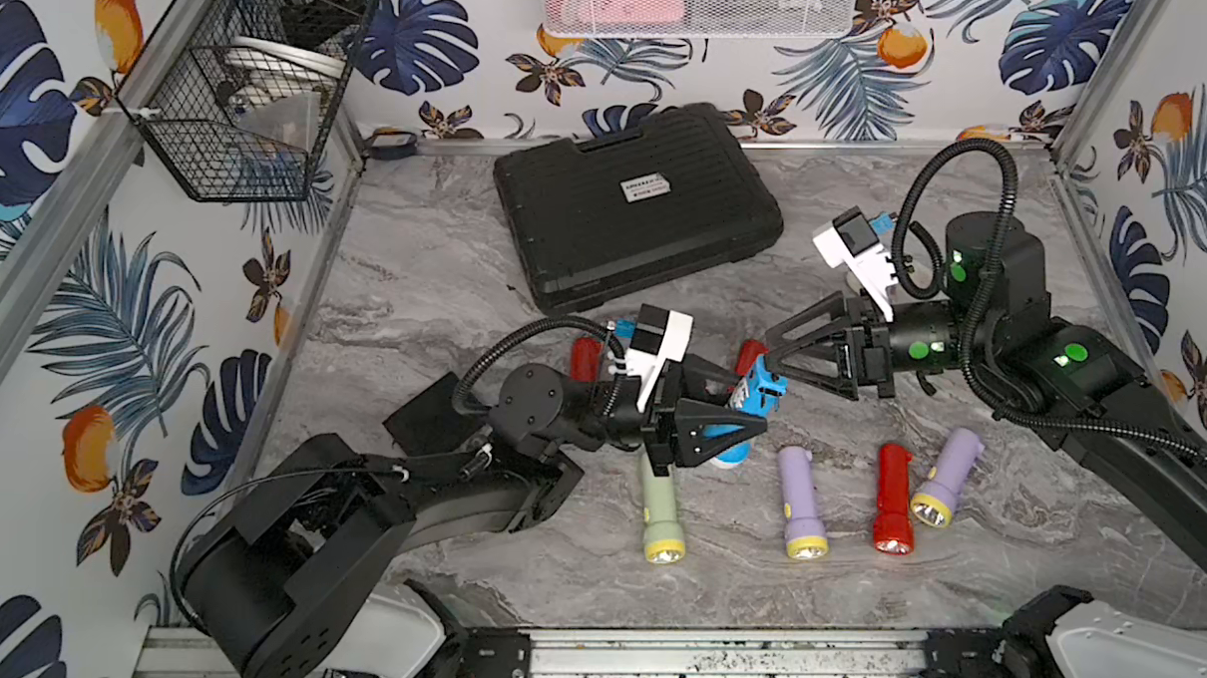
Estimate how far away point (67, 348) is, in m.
0.675
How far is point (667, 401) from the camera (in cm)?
63.8
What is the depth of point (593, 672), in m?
0.774
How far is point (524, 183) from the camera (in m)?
1.102
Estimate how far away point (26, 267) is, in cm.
60.2
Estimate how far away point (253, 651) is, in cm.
42.4
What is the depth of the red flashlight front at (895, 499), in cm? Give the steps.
Endpoints: (895, 442), (895, 556)
True size ≈ 13.0 cm
Apparent size = 556 − 442 = 114 px
Focal length ≈ 740 px
Depth = focal length × true size ÷ apparent size = 740 × 13.0 ÷ 114 = 84.4 cm
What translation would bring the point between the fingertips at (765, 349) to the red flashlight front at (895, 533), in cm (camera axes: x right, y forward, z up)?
16.7, 17.6, -23.4
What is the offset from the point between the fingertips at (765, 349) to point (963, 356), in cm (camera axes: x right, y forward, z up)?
14.1, -8.2, 0.8
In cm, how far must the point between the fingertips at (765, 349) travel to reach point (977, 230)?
20.1
